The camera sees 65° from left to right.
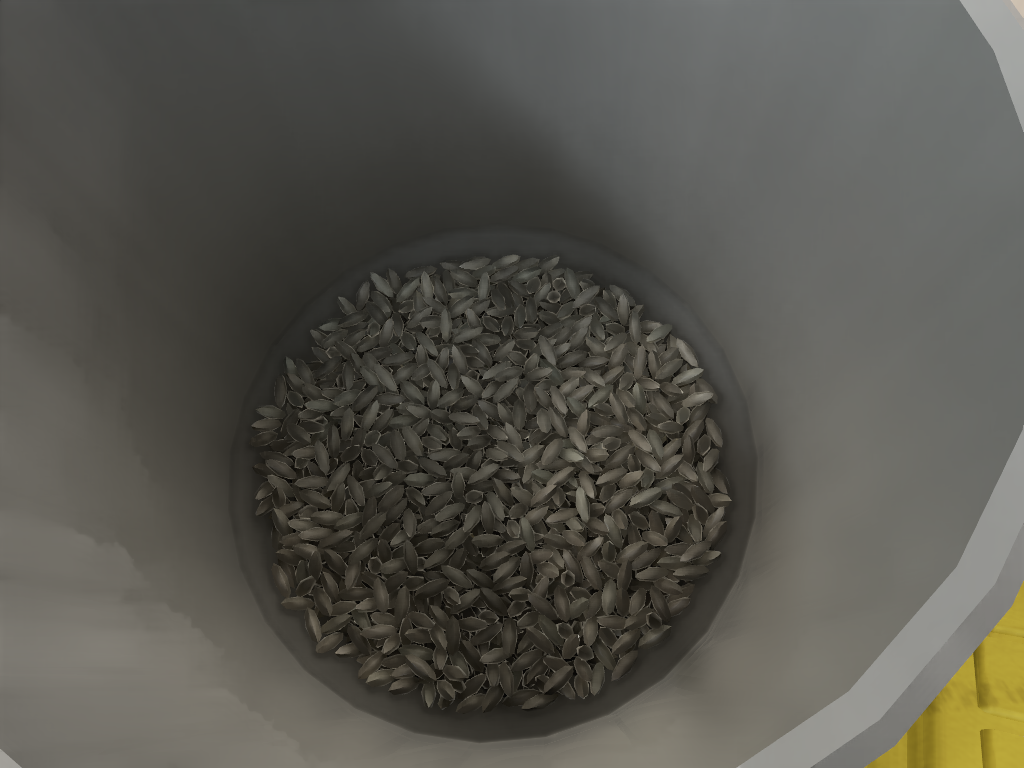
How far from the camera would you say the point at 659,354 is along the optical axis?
6.60 inches

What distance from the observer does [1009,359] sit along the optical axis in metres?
0.063

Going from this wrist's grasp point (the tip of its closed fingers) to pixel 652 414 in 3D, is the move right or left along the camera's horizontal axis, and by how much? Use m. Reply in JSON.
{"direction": "right", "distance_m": 0.033}

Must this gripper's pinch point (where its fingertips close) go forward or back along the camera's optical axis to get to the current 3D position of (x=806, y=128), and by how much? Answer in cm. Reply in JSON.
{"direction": "back", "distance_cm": 4.5}

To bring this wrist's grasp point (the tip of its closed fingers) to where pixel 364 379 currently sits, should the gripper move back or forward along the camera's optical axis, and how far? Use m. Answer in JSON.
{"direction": "forward", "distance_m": 0.025}

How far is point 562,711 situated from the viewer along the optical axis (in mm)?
144

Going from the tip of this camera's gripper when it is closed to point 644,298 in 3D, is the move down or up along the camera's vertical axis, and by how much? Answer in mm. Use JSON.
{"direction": "up", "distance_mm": 39}

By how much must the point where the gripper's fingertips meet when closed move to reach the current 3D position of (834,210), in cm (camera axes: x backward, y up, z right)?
(4.3, 4.3, 4.6)

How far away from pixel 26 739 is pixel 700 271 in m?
0.125

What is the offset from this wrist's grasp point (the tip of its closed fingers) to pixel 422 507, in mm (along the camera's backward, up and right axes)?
(-15, -4, -13)

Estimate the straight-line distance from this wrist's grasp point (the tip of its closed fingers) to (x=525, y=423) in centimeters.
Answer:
2.5

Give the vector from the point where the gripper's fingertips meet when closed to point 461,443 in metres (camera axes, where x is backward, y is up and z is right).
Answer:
(-0.019, 0.009, -0.006)

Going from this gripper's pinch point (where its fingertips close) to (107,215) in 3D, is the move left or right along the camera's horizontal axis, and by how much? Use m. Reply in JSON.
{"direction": "left", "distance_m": 0.050}

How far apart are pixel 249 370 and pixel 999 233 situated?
0.431ft

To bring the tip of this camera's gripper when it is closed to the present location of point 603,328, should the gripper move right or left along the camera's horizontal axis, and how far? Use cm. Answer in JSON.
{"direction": "right", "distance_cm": 2.4}

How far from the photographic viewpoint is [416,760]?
10.5cm

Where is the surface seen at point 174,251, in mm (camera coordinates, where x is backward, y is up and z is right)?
(-125, 21, -52)

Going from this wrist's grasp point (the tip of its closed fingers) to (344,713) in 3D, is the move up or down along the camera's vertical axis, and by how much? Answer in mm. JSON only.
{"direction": "down", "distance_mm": 33}

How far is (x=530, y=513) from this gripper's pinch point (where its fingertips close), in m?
0.015

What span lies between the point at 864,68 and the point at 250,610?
0.125 metres
